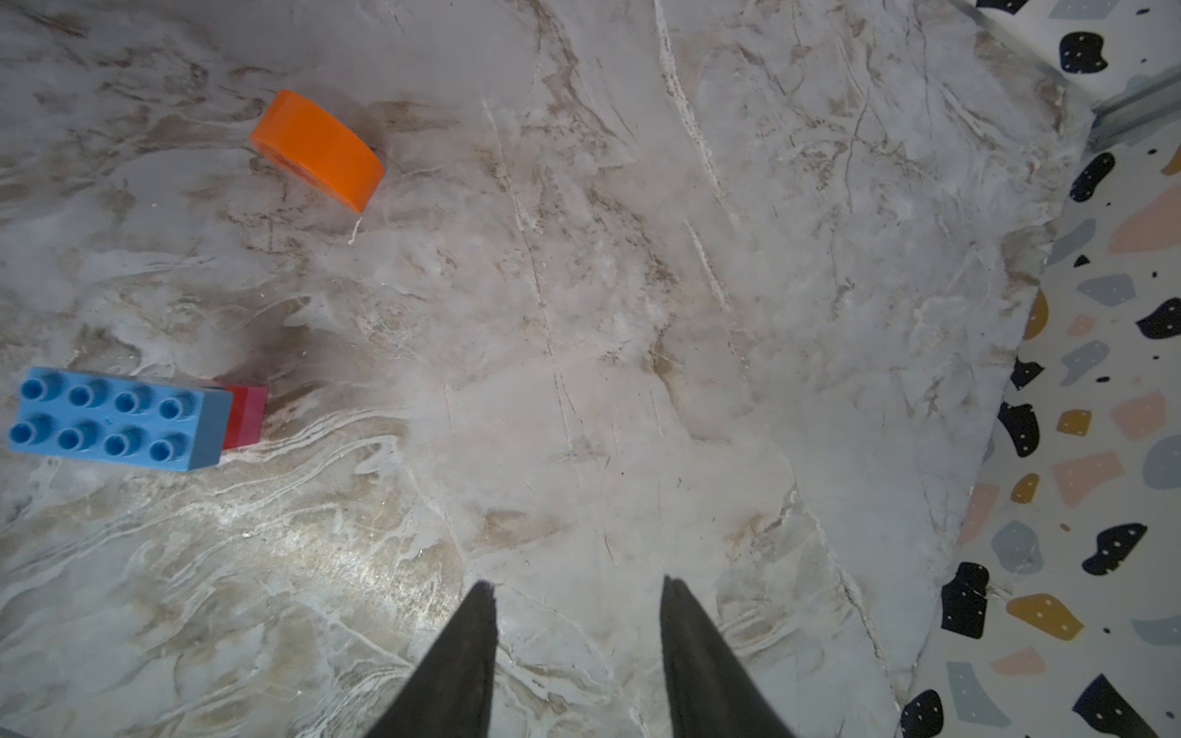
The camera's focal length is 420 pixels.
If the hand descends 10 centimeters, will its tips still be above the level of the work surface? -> yes
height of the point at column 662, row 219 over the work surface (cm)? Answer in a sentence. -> It's 0.0 centimeters up.
